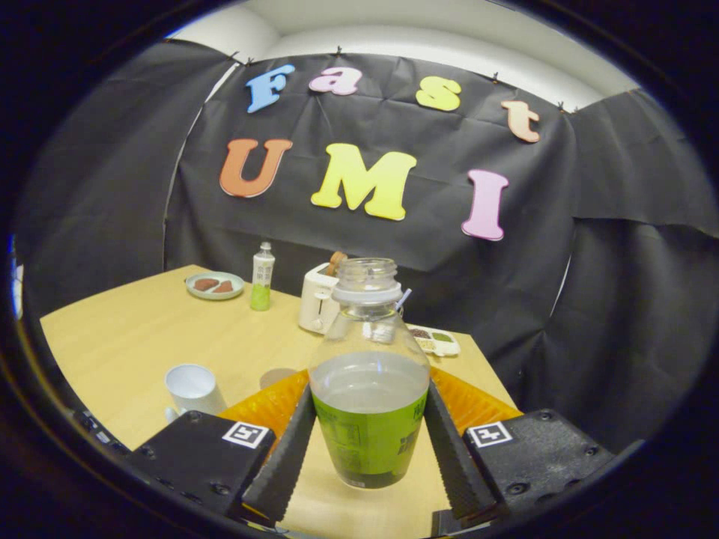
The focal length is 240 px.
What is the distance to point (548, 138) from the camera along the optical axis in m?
0.649

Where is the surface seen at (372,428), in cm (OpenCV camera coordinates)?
(0.5, 8.2, 8.6)

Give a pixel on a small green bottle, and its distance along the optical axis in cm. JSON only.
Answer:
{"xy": [261, 278], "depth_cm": 65.6}

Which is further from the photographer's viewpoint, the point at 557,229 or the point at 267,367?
the point at 557,229

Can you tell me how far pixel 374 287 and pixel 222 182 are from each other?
1064 millimetres

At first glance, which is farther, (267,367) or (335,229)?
(335,229)

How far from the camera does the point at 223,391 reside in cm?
30.6

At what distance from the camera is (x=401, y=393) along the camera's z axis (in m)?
0.091

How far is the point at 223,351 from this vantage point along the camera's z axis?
425 mm

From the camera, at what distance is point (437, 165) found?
0.779 metres

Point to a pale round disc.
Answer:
(276, 376)

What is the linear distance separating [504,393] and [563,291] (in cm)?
58.9

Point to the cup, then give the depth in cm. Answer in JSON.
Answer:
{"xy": [194, 390], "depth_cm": 23.6}

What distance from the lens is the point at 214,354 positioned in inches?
15.82

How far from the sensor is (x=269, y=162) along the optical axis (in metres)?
0.832

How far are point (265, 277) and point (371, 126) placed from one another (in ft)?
2.436

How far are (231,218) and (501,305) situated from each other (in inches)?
45.07

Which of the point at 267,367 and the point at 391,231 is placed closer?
the point at 267,367

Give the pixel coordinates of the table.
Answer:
(133,345)

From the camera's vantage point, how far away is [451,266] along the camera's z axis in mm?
812

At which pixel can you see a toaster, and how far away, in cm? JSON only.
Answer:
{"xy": [319, 302], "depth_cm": 59.3}

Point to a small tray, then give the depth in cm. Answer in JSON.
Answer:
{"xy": [438, 340], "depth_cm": 65.5}

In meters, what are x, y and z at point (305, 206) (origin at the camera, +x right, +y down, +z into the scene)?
(-0.198, -0.266, 0.845)
